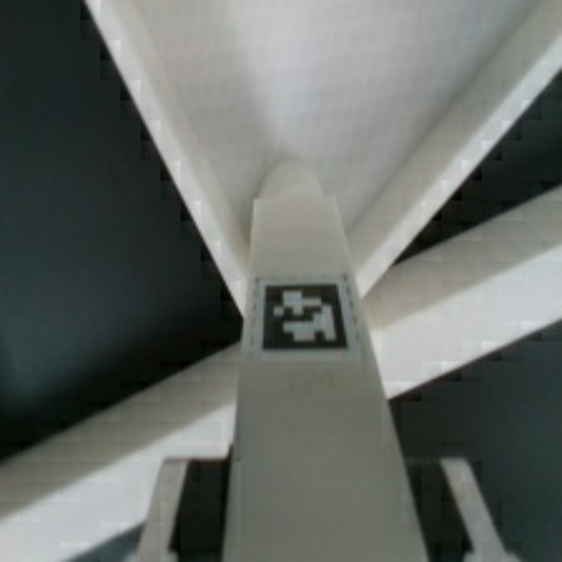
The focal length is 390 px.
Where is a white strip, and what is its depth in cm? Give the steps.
Position in the image: (523, 68)
Endpoints: (438, 128), (476, 161)
Span in pixels = √((476 − 438)² + (161 − 128)²) = 50 px
Physical span ≈ 2.1 cm
Depth = focal length × physical span ÷ span in pixels = 390 × 2.1 ÷ 50 = 16.4 cm
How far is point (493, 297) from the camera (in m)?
0.168
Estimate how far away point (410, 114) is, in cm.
17.3
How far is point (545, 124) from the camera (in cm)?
18.2
